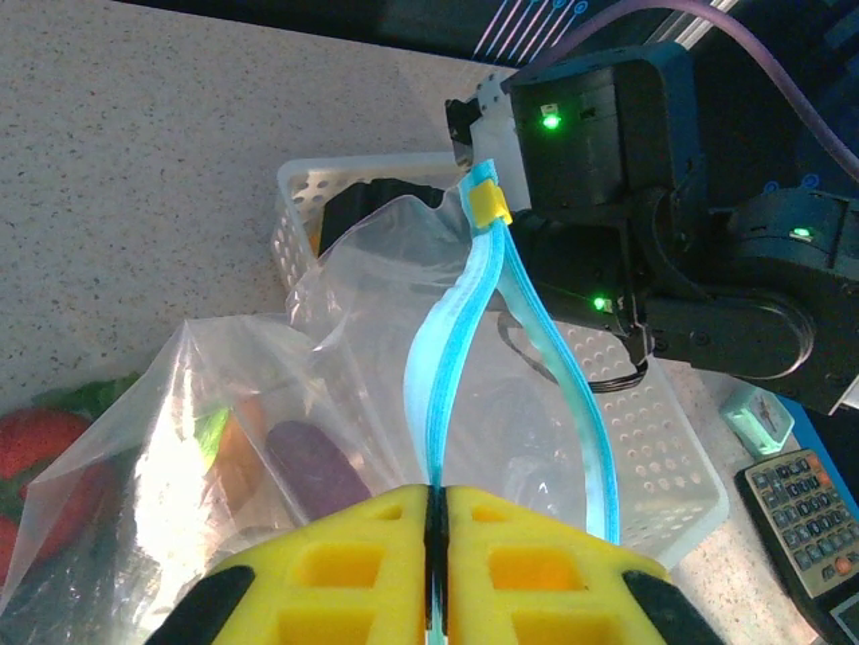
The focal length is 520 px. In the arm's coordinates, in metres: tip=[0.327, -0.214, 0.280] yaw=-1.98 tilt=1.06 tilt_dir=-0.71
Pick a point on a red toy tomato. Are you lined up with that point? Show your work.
Red toy tomato: pixel (34, 436)
Where the gripper would land, going straight down: (225, 581)
Gap right in the picture ≈ -0.109 m
Gap up in the picture ≈ 0.061 m
Picture right, in the arm's axes = (cos(yaw), sin(yaw)) = (cos(-1.98), sin(-1.98)) = (-0.398, -0.917)
Picture up, in the arm's axes = (-sin(yaw), cos(yaw)) = (0.917, -0.398)
Move = gap right × picture right + gap up × picture up = -0.109 × (-0.398, -0.917) + 0.061 × (0.917, -0.398) = (0.099, 0.076) m
New position = tip + move = (0.327, -0.214) + (0.099, 0.076) = (0.426, -0.138) m
Distance to move = √(0.099² + 0.076²) = 0.125 m
Lined up (within 0.02 m)? 0.125 ≥ 0.02, so no
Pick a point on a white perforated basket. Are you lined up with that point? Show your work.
White perforated basket: pixel (673, 491)
Where the gripper would land, going straight down: (225, 581)
Gap right in the picture ≈ 0.328 m
Gap up in the picture ≈ 0.076 m
Picture right, in the arm's axes = (cos(yaw), sin(yaw)) = (cos(-1.98), sin(-1.98)) = (-0.398, -0.917)
Picture up, in the arm's axes = (-sin(yaw), cos(yaw)) = (0.917, -0.398)
Move = gap right × picture right + gap up × picture up = 0.328 × (-0.398, -0.917) + 0.076 × (0.917, -0.398) = (-0.061, -0.331) m
New position = tip + move = (0.327, -0.214) + (-0.061, -0.331) = (0.266, -0.545) m
Distance to move = √((-0.061)² + (-0.331)²) = 0.337 m
Lined up (within 0.02 m)? 0.337 ≥ 0.02, so no
